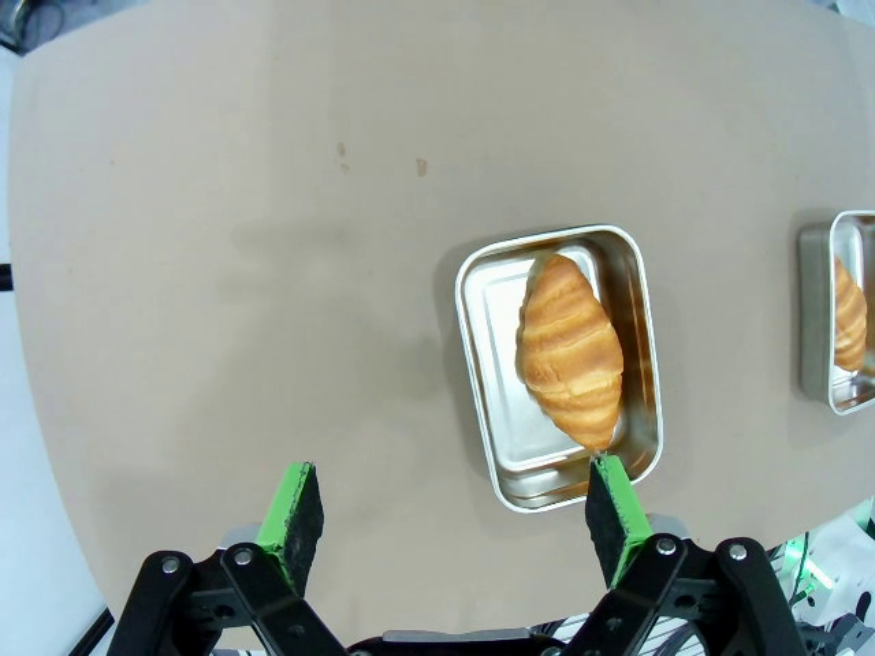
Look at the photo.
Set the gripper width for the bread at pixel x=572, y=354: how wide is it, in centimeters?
7.1
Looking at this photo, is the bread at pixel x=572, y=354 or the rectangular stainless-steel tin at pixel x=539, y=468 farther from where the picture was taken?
rectangular stainless-steel tin
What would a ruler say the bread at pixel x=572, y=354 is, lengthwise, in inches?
4.5
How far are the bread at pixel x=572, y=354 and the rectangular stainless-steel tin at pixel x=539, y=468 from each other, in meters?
0.109
